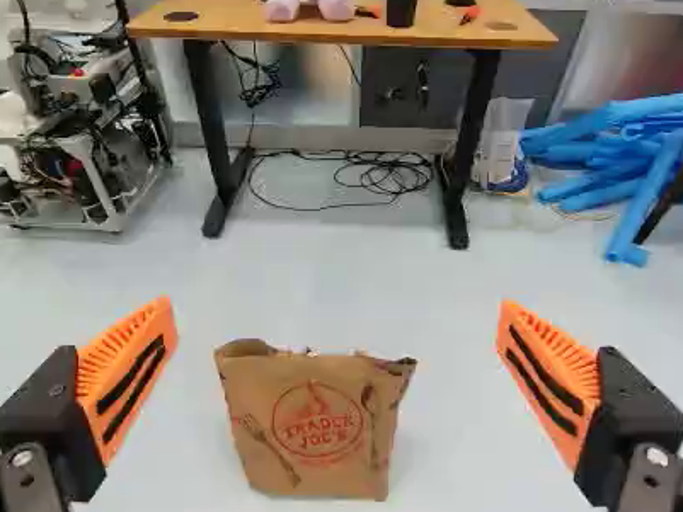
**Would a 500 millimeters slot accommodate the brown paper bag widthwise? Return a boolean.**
True

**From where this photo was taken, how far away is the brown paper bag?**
About 763 millimeters.

